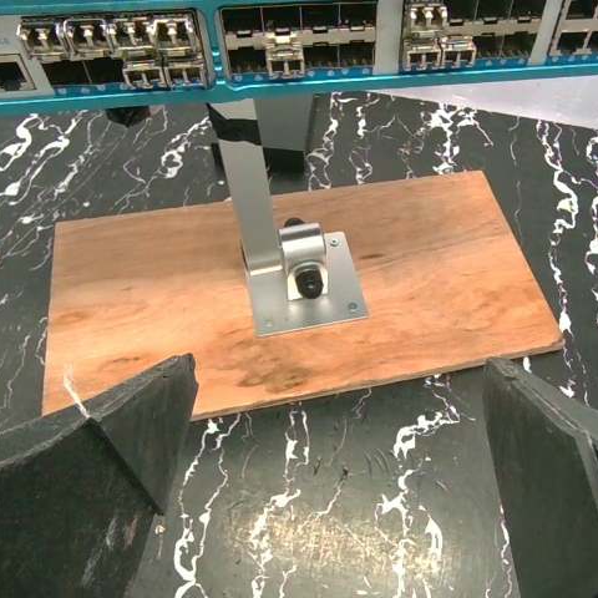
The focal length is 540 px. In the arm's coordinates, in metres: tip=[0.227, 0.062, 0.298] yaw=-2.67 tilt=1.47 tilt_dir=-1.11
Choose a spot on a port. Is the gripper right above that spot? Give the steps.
Port: at (4, 74)
Where the gripper would land: (331, 552)
Error right in the image ≈ -0.122 m
Error up in the image ≈ 0.109 m
Image right, in the arm's axes = (cos(yaw), sin(yaw)) = (cos(-2.67), sin(-2.67)) = (-0.891, -0.454)
Image up, in the arm's axes = (-sin(yaw), cos(yaw)) = (0.454, -0.891)
Move = error right × image right + error up × image up = -0.122 × (-0.891, -0.454) + 0.109 × (0.454, -0.891) = (0.158, -0.042) m
Target = tip + move = (0.227, 0.062) + (0.158, -0.042) = (0.385, 0.020) m
Distance to move = √(0.158² + (-0.042)²) = 0.163 m
Lined up (within 0.02 m)? 0.163 ≥ 0.02, so no
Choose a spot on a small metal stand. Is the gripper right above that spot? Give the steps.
Small metal stand: at (302, 279)
Where the gripper would land: (331, 552)
Error right in the image ≈ -0.028 m
Error up in the image ≈ 0.197 m
Image right, in the arm's axes = (cos(yaw), sin(yaw)) = (cos(-2.67), sin(-2.67)) = (-0.891, -0.454)
Image up, in the arm's axes = (-sin(yaw), cos(yaw)) = (0.454, -0.891)
Move = error right × image right + error up × image up = -0.028 × (-0.891, -0.454) + 0.197 × (0.454, -0.891) = (0.114, -0.163) m
Target = tip + move = (0.227, 0.062) + (0.114, -0.163) = (0.341, -0.101) m
Distance to move = √(0.114² + (-0.163)²) = 0.199 m
Lined up (within 0.02 m)? 0.199 ≥ 0.02, so no
